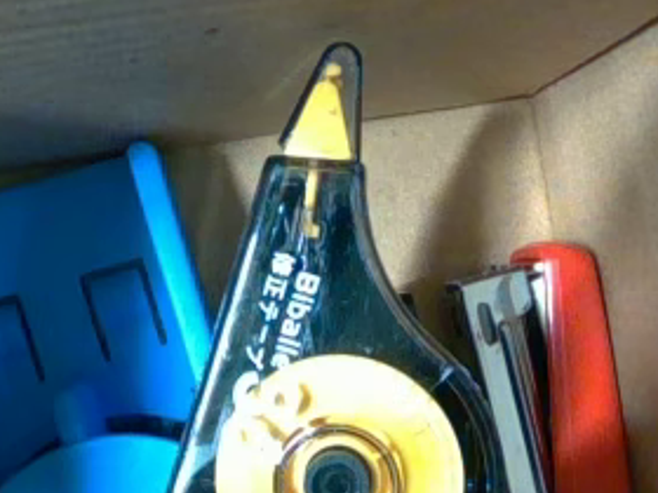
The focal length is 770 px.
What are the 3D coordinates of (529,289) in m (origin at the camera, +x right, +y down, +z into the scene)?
(0.036, 0.008, 0.139)

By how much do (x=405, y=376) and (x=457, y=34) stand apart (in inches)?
1.90

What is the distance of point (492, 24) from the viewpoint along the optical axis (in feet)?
0.334

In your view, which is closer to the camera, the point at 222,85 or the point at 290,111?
the point at 222,85

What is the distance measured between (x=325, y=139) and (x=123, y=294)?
5.9cm

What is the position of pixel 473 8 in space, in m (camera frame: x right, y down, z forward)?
(0.017, -0.028, 0.094)

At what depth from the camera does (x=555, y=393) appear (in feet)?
0.453

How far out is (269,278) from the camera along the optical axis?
0.084 meters

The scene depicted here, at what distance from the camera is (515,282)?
138 millimetres

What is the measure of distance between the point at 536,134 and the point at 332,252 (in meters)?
0.089

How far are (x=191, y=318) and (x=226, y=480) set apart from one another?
54 mm

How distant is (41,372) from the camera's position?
5.03 inches

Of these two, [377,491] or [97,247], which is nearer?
[377,491]

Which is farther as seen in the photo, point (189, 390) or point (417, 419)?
point (189, 390)

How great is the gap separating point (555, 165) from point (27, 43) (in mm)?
108

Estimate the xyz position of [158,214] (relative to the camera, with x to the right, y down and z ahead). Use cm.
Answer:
(-2.9, -0.5, 13.1)

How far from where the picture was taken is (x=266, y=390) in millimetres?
81

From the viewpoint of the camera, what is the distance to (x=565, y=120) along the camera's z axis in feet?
0.493

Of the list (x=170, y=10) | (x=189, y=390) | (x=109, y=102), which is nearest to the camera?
(x=170, y=10)

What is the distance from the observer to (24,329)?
129 mm

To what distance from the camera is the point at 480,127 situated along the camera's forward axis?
15.8 centimetres

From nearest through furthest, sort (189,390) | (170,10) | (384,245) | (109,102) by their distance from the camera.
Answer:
(170,10) < (109,102) < (189,390) < (384,245)

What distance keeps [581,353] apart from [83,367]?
0.089m
